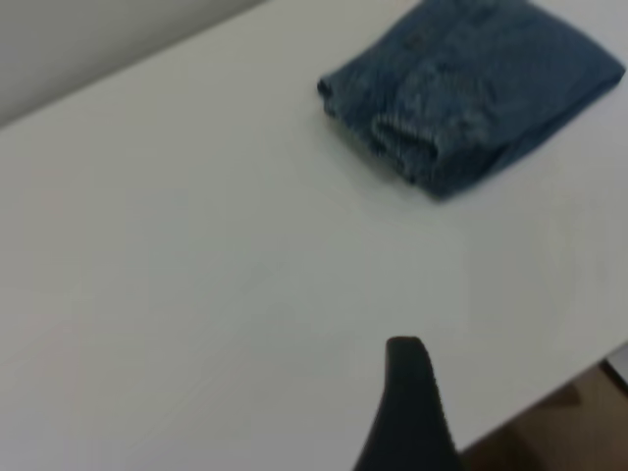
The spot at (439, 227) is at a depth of 55.2 cm.
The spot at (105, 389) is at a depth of 49.5 cm.
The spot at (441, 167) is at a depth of 53.5 cm.
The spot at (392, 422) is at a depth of 9.3 cm.
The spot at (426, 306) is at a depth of 51.0 cm.
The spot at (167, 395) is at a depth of 48.7 cm.
